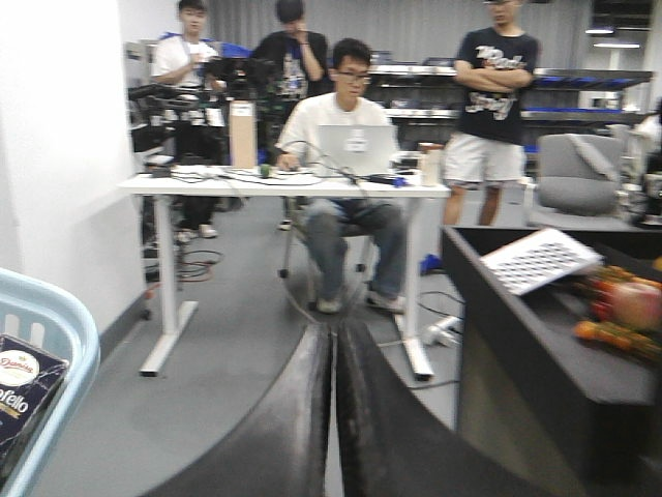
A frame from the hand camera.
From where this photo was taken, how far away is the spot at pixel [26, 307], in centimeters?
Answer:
It's about 32.9 cm away.
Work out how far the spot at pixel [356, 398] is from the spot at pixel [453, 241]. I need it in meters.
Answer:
I get 1.113 m.
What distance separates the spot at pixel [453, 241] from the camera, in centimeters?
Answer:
116.3 cm, roughly.
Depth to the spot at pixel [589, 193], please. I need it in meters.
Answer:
2.879 m or so.
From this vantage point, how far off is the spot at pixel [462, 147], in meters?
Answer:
I'd say 3.076 m.
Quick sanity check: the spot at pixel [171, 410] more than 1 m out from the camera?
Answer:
yes
